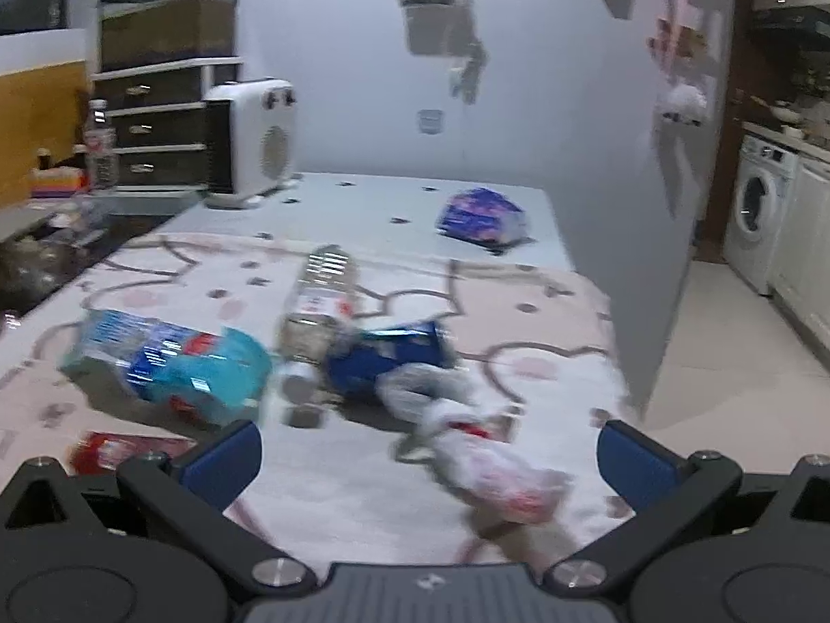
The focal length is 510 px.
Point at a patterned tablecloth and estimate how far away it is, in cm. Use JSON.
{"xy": [567, 313], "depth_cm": 58.0}
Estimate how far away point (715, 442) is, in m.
1.44
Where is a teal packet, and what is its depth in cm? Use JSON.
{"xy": [178, 361], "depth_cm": 37.1}
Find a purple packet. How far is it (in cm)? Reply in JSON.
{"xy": [482, 218], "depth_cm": 76.9}
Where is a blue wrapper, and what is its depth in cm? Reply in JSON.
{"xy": [386, 358], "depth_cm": 38.2}
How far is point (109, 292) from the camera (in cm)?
57.6
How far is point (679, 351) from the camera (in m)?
1.93
